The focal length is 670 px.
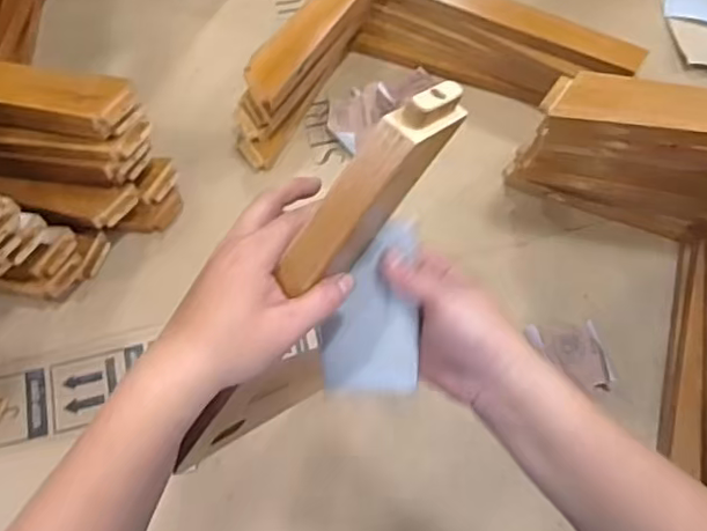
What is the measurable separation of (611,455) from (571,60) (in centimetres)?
67.8

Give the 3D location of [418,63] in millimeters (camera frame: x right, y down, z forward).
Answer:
(103, -320, 1042)

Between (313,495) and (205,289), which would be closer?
(205,289)

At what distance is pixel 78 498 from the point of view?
14.79 inches

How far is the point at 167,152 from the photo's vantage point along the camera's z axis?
996 mm

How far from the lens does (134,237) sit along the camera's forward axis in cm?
95.4

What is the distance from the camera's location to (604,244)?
92.5cm

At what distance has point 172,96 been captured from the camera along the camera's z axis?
103.9 cm

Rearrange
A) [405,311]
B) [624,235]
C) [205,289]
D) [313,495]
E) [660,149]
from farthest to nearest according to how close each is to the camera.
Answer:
[624,235] > [313,495] > [660,149] > [405,311] > [205,289]

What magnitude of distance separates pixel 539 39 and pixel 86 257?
705mm

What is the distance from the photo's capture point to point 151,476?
399 mm

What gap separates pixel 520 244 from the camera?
0.930 m

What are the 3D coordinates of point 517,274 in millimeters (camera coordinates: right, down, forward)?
(223, 11, 907)

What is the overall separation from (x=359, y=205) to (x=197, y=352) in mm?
125

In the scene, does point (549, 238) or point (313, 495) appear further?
point (549, 238)

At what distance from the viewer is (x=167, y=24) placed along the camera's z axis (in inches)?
43.61

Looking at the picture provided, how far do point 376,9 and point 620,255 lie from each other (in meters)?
0.515

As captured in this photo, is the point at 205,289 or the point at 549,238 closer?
the point at 205,289

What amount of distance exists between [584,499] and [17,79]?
2.429 feet

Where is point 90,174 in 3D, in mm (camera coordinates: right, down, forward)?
(-340, -120, 870)

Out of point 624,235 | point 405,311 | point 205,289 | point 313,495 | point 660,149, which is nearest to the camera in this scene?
point 205,289

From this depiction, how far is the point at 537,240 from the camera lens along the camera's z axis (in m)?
0.935

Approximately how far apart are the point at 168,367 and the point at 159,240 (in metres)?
0.614
